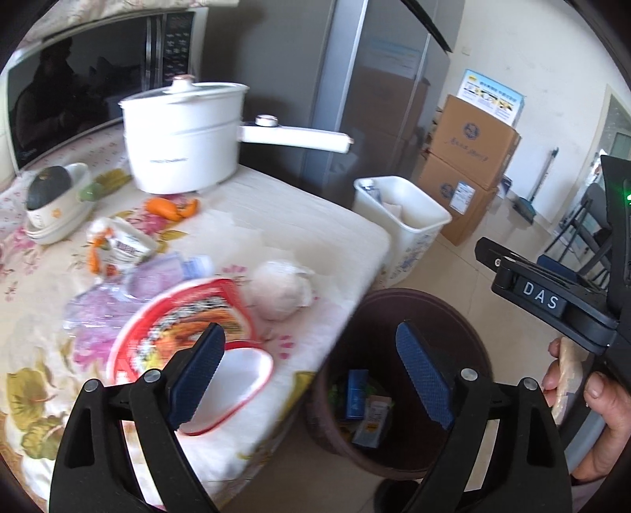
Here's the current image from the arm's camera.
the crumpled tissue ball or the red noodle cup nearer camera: the red noodle cup
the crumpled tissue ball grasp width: 6.3 centimetres
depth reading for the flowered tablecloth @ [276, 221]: 36.3 centimetres
